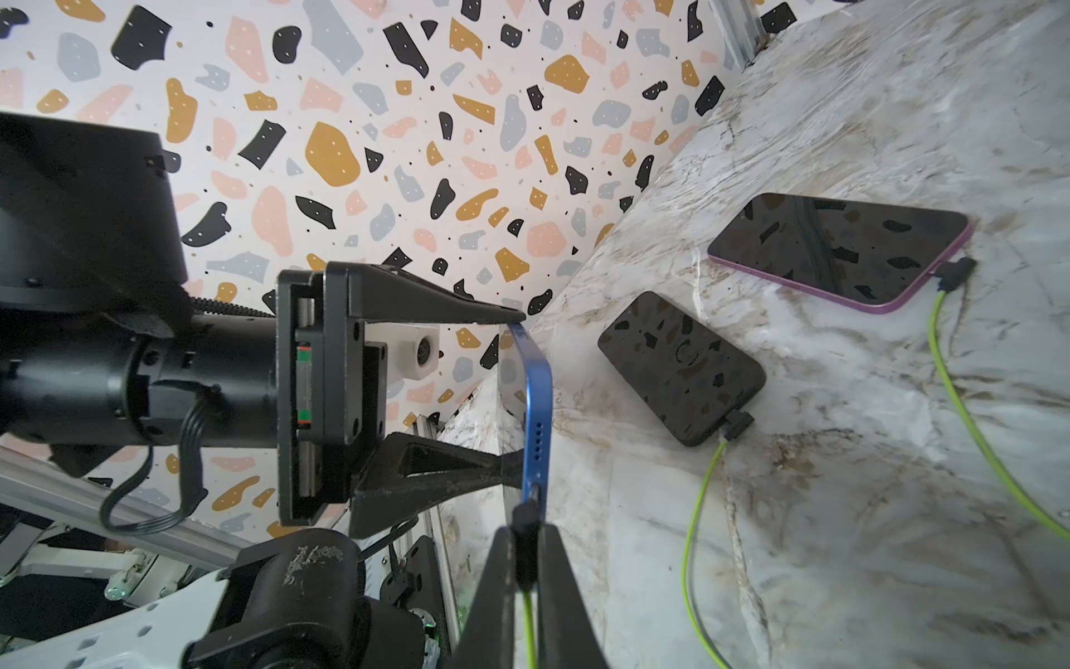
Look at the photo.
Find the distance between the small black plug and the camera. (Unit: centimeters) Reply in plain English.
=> About 9.1 centimeters from the camera.
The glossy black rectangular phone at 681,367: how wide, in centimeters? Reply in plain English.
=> That'd be about 7.0 centimeters.
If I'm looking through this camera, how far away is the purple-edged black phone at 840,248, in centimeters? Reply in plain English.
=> About 25.1 centimeters from the camera.
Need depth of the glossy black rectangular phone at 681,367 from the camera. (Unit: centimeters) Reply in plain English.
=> Close to 28.6 centimeters.
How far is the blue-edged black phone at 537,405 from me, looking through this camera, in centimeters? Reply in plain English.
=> I'd estimate 10.3 centimeters.
